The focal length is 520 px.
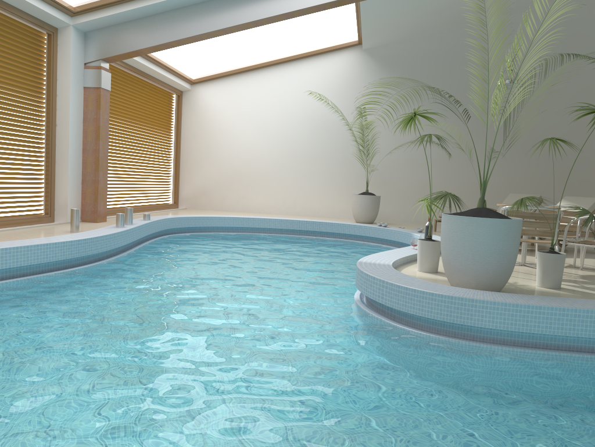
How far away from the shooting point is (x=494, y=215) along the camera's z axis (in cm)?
431

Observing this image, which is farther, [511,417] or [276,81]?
[276,81]

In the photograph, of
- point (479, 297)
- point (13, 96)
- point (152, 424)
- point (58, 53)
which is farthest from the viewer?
point (58, 53)

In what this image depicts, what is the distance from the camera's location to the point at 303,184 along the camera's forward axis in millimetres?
12970

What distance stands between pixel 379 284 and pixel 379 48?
9.49 meters

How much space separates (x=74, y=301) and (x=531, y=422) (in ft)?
11.6

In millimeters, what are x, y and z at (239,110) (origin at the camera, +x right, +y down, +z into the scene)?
(-1466, -2851, 13065)

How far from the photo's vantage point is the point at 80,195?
8.48 m

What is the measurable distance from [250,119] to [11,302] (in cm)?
950

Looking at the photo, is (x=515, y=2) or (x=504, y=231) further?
(x=515, y=2)

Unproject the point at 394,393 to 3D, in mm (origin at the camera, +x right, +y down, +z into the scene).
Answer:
(525, 917, 2779)

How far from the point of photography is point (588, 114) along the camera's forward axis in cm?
480

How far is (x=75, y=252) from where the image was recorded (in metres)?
5.76

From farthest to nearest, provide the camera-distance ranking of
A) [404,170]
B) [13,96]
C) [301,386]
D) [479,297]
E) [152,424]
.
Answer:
1. [404,170]
2. [13,96]
3. [479,297]
4. [301,386]
5. [152,424]

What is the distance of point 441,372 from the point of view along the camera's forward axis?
315 cm

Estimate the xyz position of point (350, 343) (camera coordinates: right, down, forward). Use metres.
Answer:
(0.37, 0.84, 3.63)

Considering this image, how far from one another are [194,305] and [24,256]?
77.6 inches

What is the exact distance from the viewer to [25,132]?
7771 millimetres

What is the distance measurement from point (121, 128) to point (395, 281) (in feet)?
27.4

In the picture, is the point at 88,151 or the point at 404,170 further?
the point at 404,170

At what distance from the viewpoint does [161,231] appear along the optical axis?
30.7ft

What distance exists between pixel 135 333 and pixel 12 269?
2311 millimetres

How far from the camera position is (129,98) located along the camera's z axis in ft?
35.8
